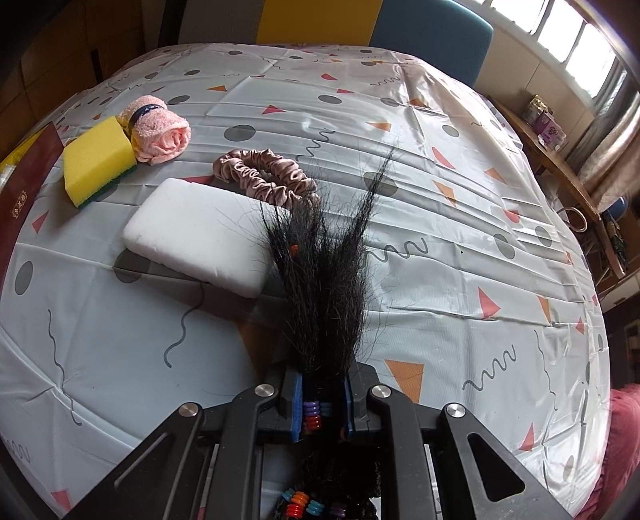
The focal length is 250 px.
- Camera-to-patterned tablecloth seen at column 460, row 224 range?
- Close to 19.0 cm.
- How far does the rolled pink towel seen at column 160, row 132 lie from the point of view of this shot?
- Looks like 13.9 cm.
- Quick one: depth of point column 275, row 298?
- It's about 13.4 cm away.
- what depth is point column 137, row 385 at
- It's roughly 9.6 cm from the lens.
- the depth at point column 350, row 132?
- Estimated at 22.2 cm.
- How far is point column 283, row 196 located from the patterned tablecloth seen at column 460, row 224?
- 15.6 cm
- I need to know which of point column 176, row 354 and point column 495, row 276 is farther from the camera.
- Point column 495, row 276, by depth.
